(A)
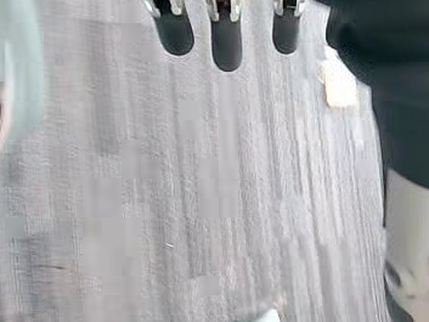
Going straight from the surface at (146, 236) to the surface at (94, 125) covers 201 mm.
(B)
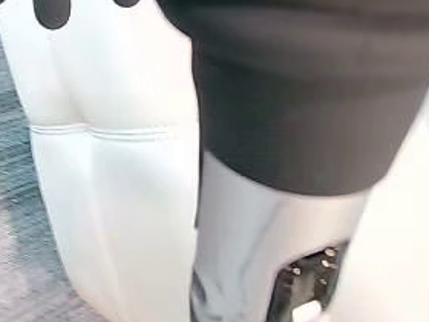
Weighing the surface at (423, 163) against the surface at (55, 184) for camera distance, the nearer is the surface at (423, 163).
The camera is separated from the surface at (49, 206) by 571 mm.
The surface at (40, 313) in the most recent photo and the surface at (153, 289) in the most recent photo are 260 mm apart.
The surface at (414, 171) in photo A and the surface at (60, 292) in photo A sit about 625 mm from each other.
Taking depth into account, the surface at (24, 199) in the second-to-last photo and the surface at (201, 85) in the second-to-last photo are 333 mm apart.
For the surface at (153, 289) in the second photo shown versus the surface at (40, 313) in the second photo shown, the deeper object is the surface at (40, 313) in the second photo shown.
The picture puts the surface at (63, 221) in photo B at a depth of 544 mm.
